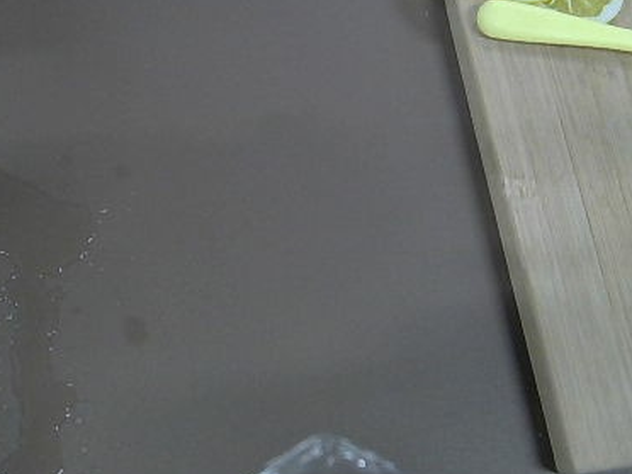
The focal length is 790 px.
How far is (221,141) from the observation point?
0.42 meters

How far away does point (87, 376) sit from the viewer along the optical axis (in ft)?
1.24

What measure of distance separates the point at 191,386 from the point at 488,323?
0.15 meters

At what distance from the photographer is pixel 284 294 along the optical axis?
403 mm

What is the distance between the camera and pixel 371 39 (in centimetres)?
45.5

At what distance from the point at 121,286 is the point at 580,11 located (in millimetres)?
297

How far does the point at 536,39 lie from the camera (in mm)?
442

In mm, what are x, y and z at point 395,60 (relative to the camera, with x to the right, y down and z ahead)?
(45, -101, 453)

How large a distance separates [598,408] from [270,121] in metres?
0.22

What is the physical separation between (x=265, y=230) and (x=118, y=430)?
0.409 ft

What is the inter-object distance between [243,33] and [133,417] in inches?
8.68

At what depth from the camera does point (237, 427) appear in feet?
1.25

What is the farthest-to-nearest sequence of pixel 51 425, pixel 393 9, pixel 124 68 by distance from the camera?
pixel 393 9
pixel 124 68
pixel 51 425

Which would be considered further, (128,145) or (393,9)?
(393,9)

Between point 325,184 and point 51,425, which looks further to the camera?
point 325,184

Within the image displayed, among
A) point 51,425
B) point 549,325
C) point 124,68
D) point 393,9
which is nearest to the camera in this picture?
point 51,425

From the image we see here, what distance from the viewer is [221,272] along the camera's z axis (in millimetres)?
402

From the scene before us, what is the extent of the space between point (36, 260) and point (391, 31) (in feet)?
0.78

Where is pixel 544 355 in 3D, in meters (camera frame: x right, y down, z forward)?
(0.111, 0.058, 0.396)

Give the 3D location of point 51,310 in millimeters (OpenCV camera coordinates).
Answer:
(-132, 37, 384)

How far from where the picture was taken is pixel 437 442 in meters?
0.39

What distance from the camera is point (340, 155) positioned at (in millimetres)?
431

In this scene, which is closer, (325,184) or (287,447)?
(287,447)
